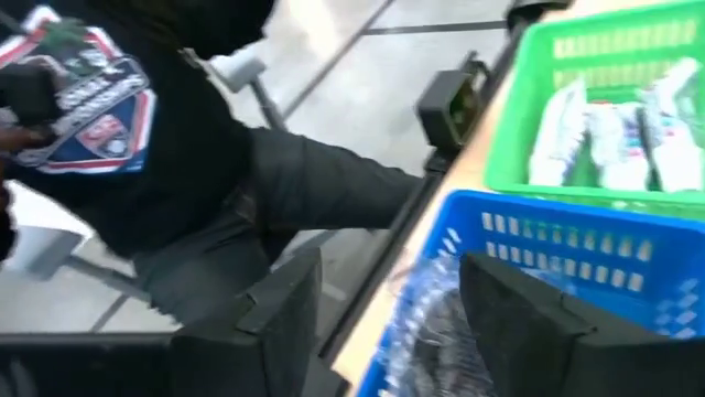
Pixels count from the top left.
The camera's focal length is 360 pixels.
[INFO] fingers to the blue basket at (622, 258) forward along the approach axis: 49 mm
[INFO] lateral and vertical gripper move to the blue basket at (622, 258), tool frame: Right by 115 mm, then down by 28 mm
